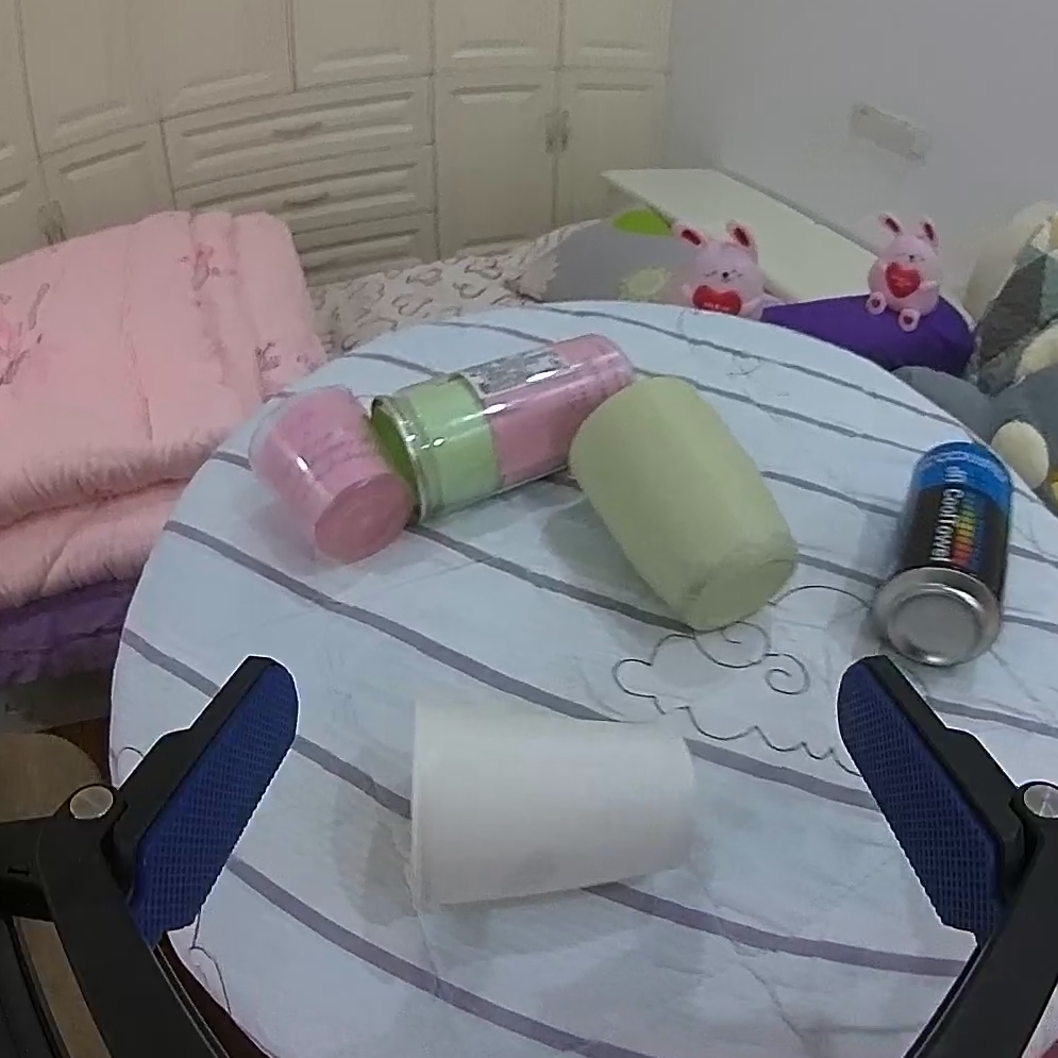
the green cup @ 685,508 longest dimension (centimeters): 11.9
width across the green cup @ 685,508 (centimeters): 7.3
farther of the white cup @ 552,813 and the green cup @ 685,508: green cup
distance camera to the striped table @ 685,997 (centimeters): 16.4
